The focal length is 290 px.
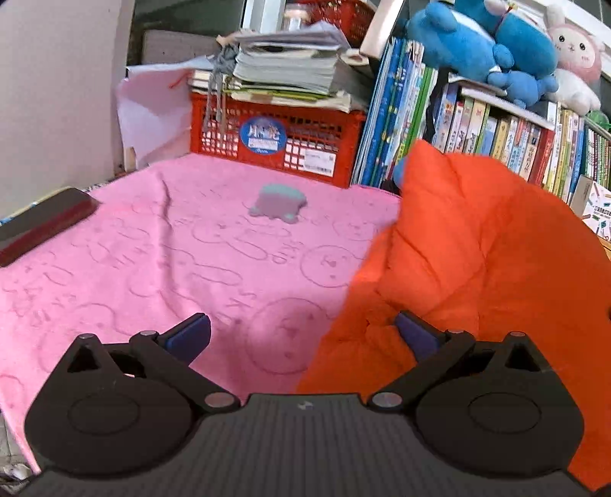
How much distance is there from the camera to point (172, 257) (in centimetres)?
25.4

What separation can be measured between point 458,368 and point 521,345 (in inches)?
0.99

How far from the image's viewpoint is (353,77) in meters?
0.426

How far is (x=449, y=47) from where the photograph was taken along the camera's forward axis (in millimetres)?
348

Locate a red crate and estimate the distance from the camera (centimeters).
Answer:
(275,142), 51.7 centimeters

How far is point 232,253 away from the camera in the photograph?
27.4 centimetres

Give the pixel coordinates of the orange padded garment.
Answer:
(477, 249)

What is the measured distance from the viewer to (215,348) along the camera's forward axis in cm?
17.6

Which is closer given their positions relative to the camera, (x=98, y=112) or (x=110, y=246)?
(x=110, y=246)

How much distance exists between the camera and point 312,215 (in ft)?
1.235

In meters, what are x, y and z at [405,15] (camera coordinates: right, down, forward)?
(0.182, -0.419, 0.358)

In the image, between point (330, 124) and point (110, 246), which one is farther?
point (330, 124)

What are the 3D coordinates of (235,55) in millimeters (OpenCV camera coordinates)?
(-142, -396, 476)

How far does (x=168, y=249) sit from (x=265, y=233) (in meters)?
0.109

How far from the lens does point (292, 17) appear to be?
37.9 cm

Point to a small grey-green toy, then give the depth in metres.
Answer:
(278, 201), 0.368 metres

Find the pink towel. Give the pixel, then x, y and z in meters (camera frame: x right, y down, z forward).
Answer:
(133, 268), at (-0.158, 0.018, 0.229)

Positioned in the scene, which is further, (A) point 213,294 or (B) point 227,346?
(A) point 213,294

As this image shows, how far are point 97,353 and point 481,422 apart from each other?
0.352 ft

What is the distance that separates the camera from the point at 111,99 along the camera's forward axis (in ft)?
1.167

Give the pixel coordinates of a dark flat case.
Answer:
[42, 226]

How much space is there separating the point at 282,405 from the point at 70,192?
408 mm
